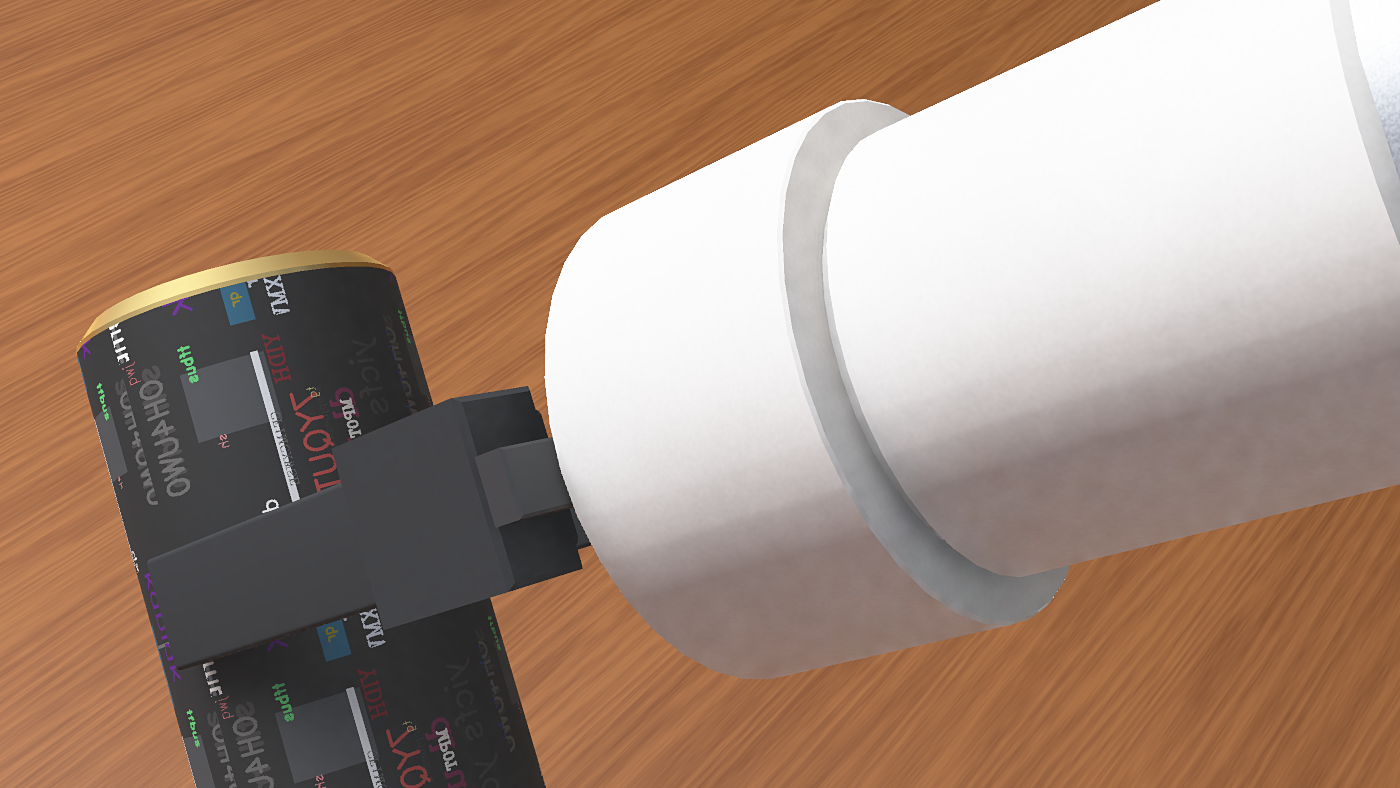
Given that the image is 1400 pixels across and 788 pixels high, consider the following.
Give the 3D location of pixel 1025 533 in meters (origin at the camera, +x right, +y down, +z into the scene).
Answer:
(0.043, 0.018, 0.209)

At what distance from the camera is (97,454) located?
87.1 cm

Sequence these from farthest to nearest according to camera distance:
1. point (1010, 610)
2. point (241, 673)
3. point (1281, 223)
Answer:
point (241, 673), point (1010, 610), point (1281, 223)

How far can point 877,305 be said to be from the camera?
0.204m

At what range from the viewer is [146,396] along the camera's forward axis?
301 millimetres

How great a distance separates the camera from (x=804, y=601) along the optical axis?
0.221m

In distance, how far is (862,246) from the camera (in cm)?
20.8

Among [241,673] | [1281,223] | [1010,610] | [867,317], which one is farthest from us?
[241,673]

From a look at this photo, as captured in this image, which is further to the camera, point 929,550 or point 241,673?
point 241,673

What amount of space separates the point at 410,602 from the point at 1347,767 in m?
0.574

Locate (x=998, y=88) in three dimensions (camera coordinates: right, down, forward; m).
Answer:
(0.039, -0.040, 0.208)

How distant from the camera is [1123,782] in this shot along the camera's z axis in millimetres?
687

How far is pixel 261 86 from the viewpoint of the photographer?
3.983 ft

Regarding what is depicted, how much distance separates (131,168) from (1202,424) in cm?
105.1

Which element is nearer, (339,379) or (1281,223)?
(1281,223)

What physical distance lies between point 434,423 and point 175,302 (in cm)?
9.4

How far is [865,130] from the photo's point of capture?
236 mm

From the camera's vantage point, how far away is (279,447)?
0.298 meters

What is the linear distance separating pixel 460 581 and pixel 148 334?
106mm

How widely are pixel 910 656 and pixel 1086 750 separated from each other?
0.091 metres

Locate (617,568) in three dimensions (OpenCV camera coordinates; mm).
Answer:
(-12, 25, 230)

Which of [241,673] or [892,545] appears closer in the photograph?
[892,545]

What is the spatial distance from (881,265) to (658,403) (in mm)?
37
